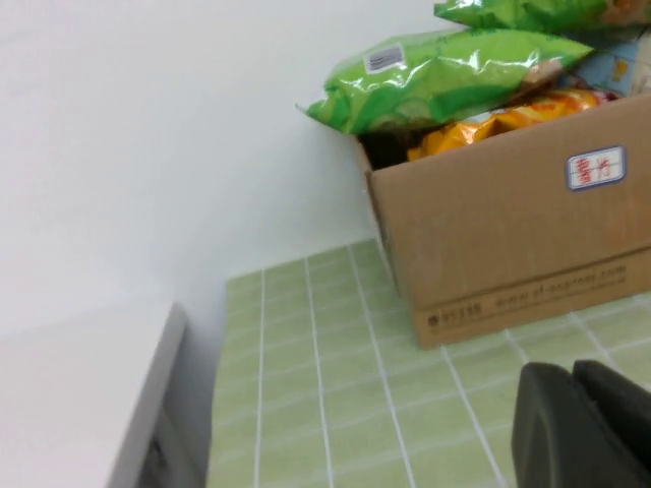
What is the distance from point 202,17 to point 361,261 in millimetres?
304

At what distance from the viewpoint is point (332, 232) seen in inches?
28.62

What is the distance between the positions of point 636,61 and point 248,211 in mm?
413

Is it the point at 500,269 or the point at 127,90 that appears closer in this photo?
the point at 500,269

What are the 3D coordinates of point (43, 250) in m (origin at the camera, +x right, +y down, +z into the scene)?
(-0.323, -0.002, 0.717)

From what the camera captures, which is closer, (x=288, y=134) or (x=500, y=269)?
(x=500, y=269)

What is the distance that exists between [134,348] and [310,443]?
28.6 cm

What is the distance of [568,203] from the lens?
449 millimetres

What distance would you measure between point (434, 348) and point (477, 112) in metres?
0.196

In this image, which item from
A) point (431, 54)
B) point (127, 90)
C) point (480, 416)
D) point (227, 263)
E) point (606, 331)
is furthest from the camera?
point (227, 263)

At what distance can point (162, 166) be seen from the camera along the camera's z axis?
683 millimetres

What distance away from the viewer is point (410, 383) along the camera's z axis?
0.478m

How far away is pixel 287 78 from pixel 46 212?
311 mm

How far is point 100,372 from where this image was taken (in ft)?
2.072

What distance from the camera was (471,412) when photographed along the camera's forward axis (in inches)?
17.03

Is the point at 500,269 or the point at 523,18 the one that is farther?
the point at 523,18

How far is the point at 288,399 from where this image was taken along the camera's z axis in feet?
1.655

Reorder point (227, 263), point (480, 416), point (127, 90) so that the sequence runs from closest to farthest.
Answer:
point (480, 416) < point (127, 90) < point (227, 263)

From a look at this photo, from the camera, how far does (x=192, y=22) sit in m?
0.627

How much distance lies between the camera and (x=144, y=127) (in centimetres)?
66.5

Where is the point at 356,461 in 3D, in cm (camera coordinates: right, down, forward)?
(2.4, 14.3, 42.2)

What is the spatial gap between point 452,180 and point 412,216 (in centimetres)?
3.8

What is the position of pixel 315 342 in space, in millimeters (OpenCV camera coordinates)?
(-6, 83, 567)
